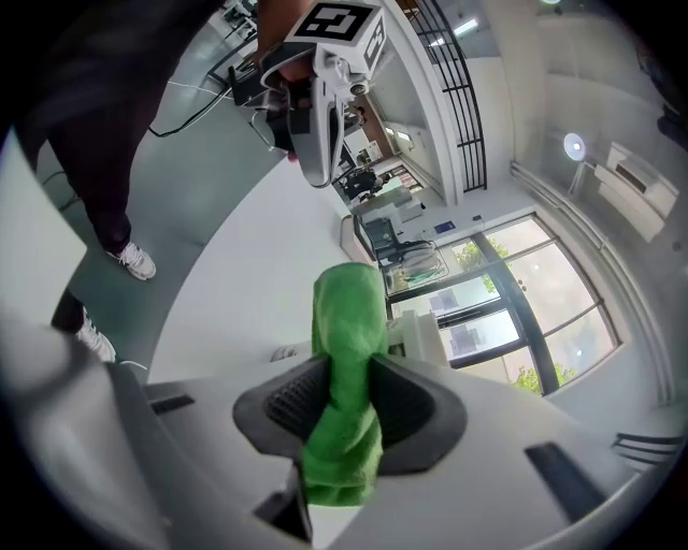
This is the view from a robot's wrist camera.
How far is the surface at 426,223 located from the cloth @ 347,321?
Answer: about 4460 mm
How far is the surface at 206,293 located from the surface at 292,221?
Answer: about 228 mm
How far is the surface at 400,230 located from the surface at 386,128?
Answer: about 4245 mm
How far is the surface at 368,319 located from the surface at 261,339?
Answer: about 152 mm
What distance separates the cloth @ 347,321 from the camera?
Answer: about 102 mm
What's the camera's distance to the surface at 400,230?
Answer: about 4152 mm
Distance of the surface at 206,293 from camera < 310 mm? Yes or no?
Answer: yes
